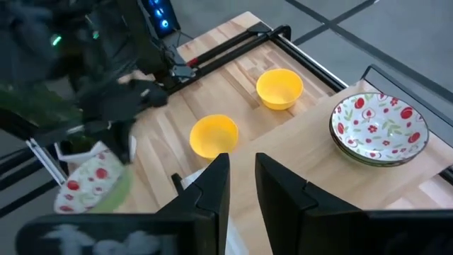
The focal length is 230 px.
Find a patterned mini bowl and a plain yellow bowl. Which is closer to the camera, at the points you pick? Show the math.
Patterned mini bowl: at (379, 127), depth: about 35.1 cm
Plain yellow bowl: at (280, 83), depth: about 64.0 cm
Compare the depths: 35.1 < 64.0
Closer: patterned mini bowl
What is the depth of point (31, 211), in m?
1.588
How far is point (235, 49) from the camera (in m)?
0.763
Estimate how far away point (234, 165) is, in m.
0.401
